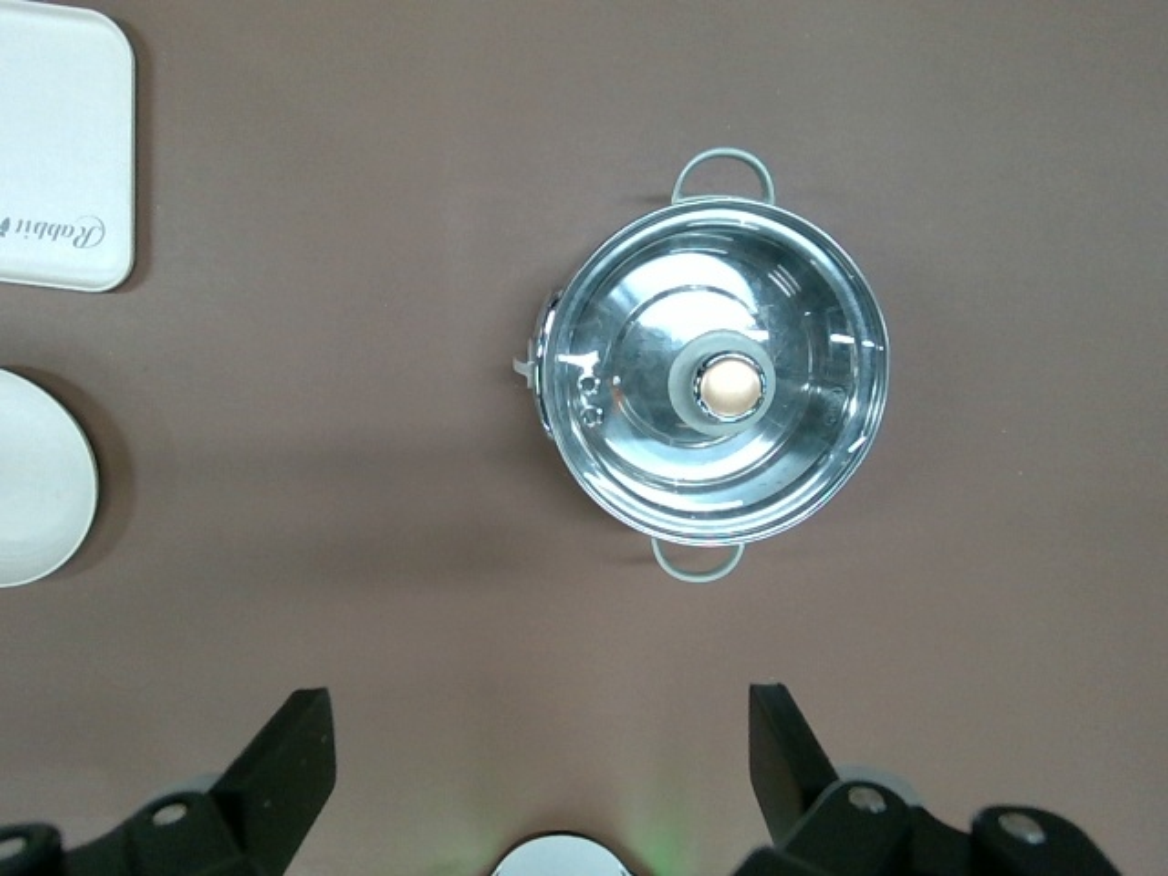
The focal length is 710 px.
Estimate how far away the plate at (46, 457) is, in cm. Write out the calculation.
Actual size ≈ 16.0 cm
Edge pixels: (49, 396), (49, 573)
Size in pixels = 573 - 396 = 177 px
Distance from the camera = focal length * actual size / size in pixels = 710 * 16.0 / 177 = 64.2 cm
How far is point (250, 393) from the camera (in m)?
0.625
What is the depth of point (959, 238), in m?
0.608
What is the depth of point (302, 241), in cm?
60.3
